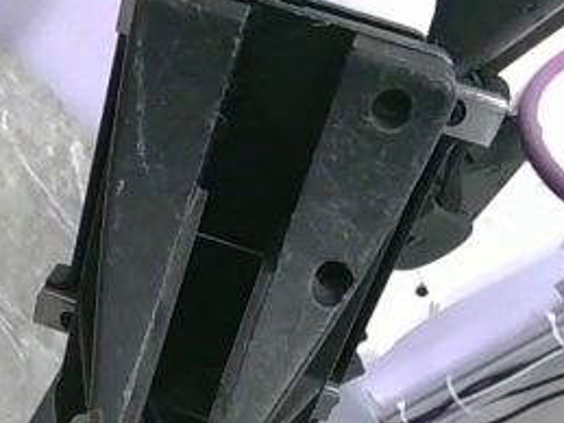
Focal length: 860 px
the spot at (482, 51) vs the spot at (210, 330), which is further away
the spot at (482, 51)
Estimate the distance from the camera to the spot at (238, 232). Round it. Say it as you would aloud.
seven inches
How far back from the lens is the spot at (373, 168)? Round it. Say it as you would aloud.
six inches
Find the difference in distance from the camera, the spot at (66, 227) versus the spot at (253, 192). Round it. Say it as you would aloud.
seventeen inches
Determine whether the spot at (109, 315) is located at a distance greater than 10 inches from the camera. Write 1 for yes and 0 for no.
0
